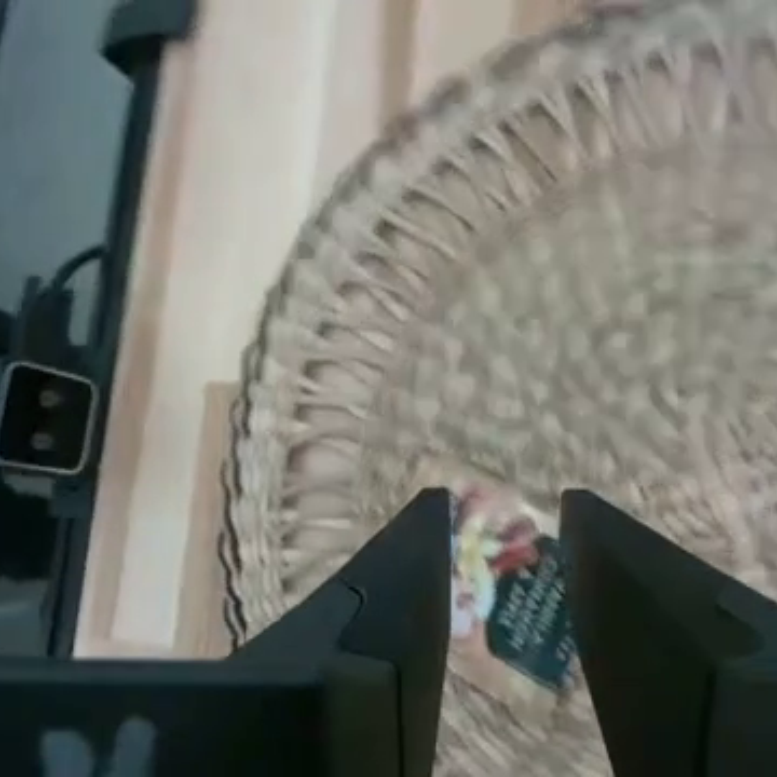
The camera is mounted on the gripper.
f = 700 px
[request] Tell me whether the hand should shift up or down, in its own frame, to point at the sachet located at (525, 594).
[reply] down
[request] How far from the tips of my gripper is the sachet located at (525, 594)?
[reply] about 13.1 cm
